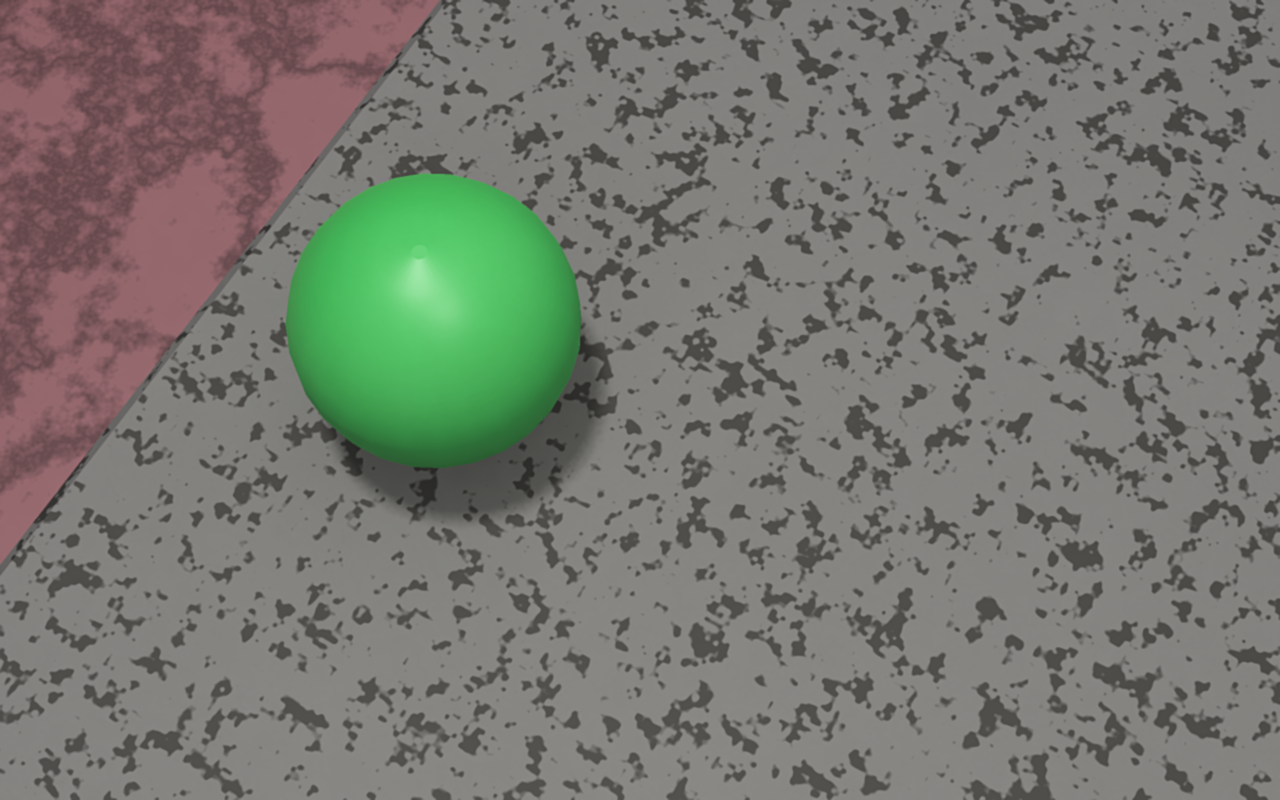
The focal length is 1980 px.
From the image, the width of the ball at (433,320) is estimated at 3.9 cm.
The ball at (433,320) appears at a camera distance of 25.0 cm.
